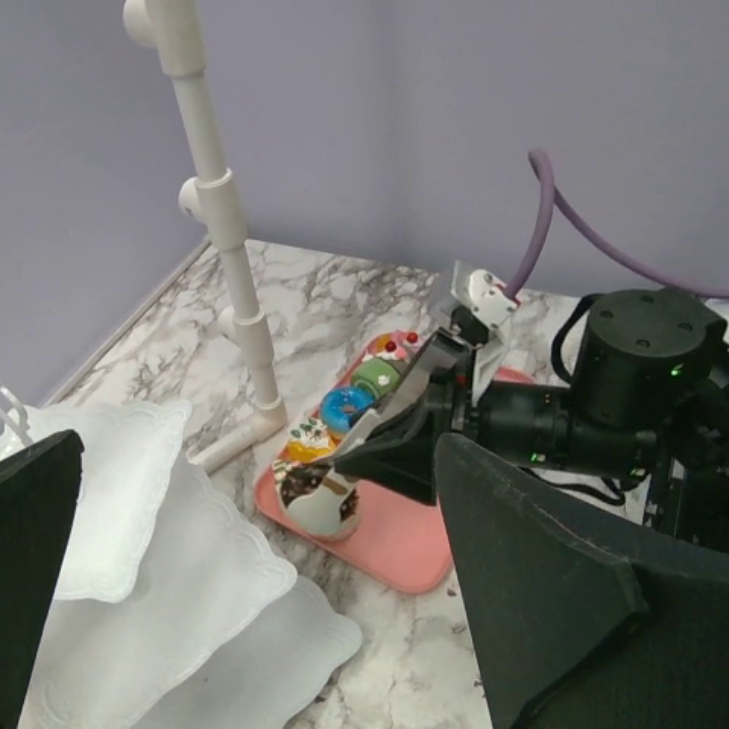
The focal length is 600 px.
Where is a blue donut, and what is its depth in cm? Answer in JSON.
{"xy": [342, 403], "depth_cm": 69.3}
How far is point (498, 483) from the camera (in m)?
0.11
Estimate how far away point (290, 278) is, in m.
0.93
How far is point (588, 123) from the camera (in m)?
0.67
